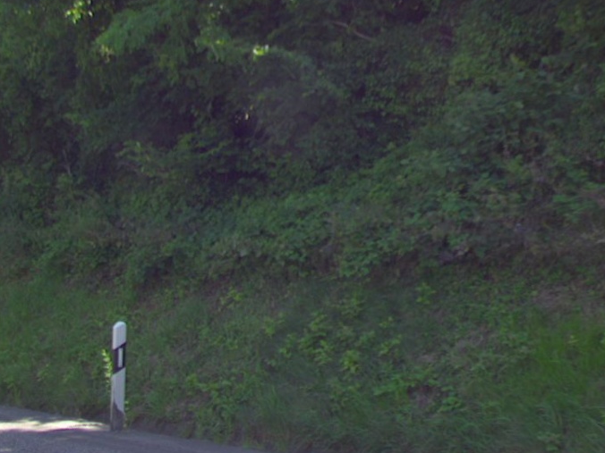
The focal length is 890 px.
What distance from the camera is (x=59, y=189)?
580 inches

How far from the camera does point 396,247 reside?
8967mm

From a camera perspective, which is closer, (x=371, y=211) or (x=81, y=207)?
(x=371, y=211)

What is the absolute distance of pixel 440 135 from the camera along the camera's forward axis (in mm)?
10296

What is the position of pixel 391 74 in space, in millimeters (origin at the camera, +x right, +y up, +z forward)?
(1051, 1777, 11051)

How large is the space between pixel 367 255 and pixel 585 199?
2.04 metres

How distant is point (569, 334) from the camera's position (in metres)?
7.27

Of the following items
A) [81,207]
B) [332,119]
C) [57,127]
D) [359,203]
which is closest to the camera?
[359,203]

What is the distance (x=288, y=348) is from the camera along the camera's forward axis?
8.80 m

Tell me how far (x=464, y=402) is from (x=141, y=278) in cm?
563

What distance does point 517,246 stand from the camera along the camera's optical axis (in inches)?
331

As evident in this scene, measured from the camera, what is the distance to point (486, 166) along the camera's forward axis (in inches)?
353

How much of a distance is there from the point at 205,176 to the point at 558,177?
539 centimetres

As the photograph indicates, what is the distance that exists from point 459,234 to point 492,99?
5.80 ft

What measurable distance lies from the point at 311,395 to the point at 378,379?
64cm

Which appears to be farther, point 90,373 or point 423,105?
point 423,105

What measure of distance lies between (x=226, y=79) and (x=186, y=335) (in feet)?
11.8

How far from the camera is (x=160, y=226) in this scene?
37.5 ft

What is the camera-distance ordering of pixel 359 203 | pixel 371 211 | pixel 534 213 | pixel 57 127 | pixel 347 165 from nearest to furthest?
pixel 534 213 < pixel 371 211 < pixel 359 203 < pixel 347 165 < pixel 57 127

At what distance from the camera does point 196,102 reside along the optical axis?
13745 millimetres

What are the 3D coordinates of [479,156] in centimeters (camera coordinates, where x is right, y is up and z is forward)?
(175, 68, 925)

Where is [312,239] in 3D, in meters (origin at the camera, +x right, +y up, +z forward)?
(0.09, -0.15, 9.86)

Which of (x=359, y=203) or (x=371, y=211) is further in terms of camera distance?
(x=359, y=203)
